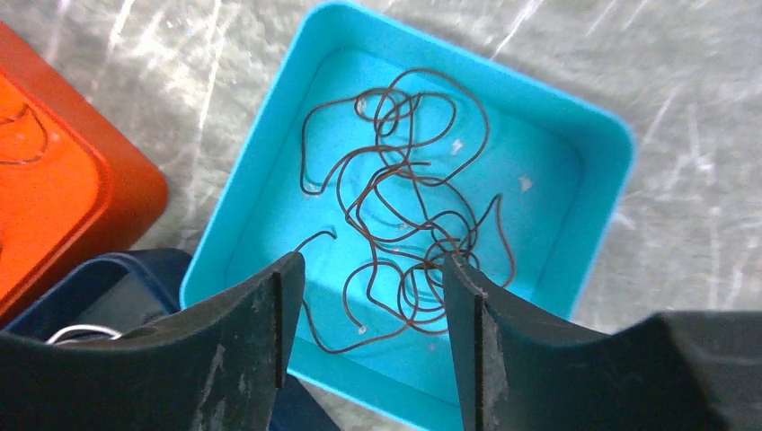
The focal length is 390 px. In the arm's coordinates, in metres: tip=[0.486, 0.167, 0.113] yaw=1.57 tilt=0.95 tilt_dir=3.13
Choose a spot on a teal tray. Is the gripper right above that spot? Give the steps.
Teal tray: at (553, 162)
Spot straight below the gripper: (378, 255)
Offset right in the image ~ 0.113 m
Offset up in the image ~ 0.059 m
Image right, in the arm's axes = (cos(yaw), sin(yaw)) = (cos(1.57), sin(1.57)) = (0.001, 1.000)
Image up, in the arm's axes = (-sin(yaw), cos(yaw)) = (-1.000, 0.001)
Move = offset right * image right + offset up * image up = 0.113 * (0.001, 1.000) + 0.059 * (-1.000, 0.001) = (-0.059, 0.113) m
New position = tip + move = (0.486, 0.167) + (-0.059, 0.113) = (0.427, 0.280) m
Length of the move = sqrt((-0.059)**2 + 0.113**2) = 0.127 m
Lined up (within 0.02 m)? 0.127 >= 0.02, so no
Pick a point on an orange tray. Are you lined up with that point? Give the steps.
Orange tray: at (83, 186)
Spot straight below the gripper: (378, 255)
Offset right in the image ~ -0.189 m
Offset up in the image ~ 0.044 m
Image right, in the arm's axes = (cos(yaw), sin(yaw)) = (cos(1.57), sin(1.57)) = (0.001, 1.000)
Image up, in the arm's axes = (-sin(yaw), cos(yaw)) = (-1.000, 0.001)
Move = offset right * image right + offset up * image up = -0.189 * (0.001, 1.000) + 0.044 * (-1.000, 0.001) = (-0.044, -0.189) m
New position = tip + move = (0.486, 0.167) + (-0.044, -0.189) = (0.442, -0.022) m
Length of the move = sqrt((-0.044)**2 + (-0.189)**2) = 0.194 m
Lined up (within 0.02 m)? 0.194 >= 0.02, so no
